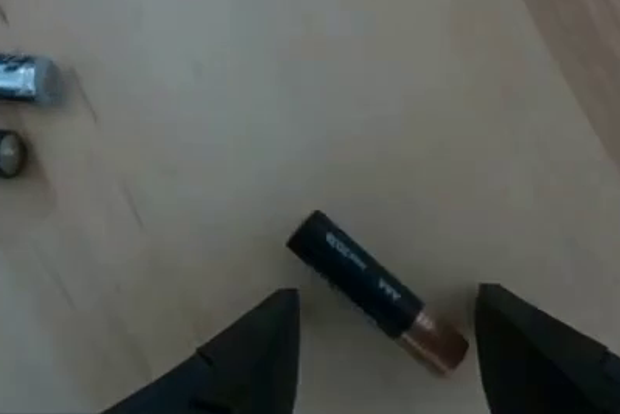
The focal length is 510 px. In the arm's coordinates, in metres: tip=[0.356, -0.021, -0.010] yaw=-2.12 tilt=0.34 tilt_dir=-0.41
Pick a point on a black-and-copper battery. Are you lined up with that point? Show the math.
Black-and-copper battery: at (320, 245)
Spot straight below the gripper: (379, 305)
Error right in the image ~ -0.012 m
Error up in the image ~ 0.014 m
Image right, in the arm's axes = (cos(yaw), sin(yaw)) = (cos(-2.12), sin(-2.12)) = (-0.522, -0.853)
Image up, in the arm's axes = (-sin(yaw), cos(yaw)) = (0.853, -0.522)
Move = error right * image right + error up * image up = -0.012 * (-0.522, -0.853) + 0.014 * (0.853, -0.522) = (0.018, 0.003) m
Goal = tip + move = (0.356, -0.021) + (0.018, 0.003) = (0.374, -0.018) m
Length of the move = sqrt(0.018**2 + 0.003**2) = 0.018 m
Lined up (within 0.02 m)? 0.018 < 0.02, so yes
